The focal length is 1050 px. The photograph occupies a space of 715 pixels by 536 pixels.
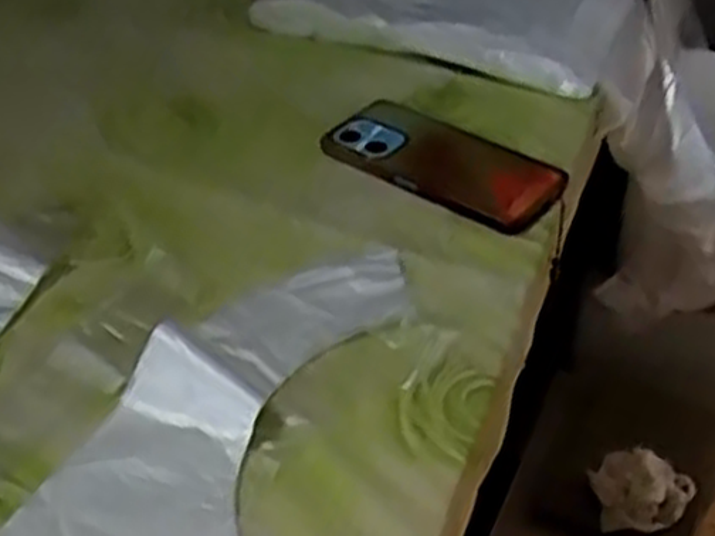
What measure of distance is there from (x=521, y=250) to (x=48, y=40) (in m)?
0.42

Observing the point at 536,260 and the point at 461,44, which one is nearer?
the point at 536,260

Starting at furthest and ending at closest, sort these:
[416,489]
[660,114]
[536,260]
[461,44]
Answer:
[660,114], [461,44], [536,260], [416,489]

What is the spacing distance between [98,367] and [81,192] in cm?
15.7

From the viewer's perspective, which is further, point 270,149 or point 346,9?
point 346,9

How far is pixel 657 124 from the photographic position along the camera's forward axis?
921 millimetres

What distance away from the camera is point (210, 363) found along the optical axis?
0.55 meters

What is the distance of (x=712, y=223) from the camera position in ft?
3.10

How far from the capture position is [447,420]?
1.775 feet

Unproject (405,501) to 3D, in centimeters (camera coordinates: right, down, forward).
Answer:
(2.3, 11.3, 50.5)

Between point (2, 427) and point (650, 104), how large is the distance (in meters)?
0.61

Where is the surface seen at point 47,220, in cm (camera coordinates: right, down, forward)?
(-19.3, -2.9, 67.0)

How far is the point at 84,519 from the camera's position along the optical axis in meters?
0.49

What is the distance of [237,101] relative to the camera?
77.4 cm

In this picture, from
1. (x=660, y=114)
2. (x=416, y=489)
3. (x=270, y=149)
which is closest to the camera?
(x=416, y=489)

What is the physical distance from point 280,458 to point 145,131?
0.983 ft

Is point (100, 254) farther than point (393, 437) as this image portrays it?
Yes

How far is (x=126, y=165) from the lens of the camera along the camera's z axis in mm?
704

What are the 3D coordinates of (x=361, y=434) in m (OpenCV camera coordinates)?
(0.002, 0.085, 0.536)

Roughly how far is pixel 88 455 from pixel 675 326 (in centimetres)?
68.4

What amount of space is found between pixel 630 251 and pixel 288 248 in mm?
491

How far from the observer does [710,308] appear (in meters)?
1.04

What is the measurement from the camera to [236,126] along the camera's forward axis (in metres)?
0.75
